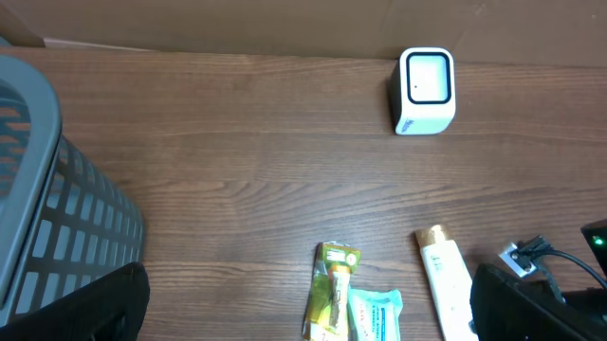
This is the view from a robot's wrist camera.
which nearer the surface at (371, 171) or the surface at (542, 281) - the surface at (542, 281)
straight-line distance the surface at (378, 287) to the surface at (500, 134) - 0.352 m
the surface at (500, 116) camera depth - 0.562 m
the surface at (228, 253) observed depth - 0.450 m
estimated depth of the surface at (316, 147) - 0.518 m
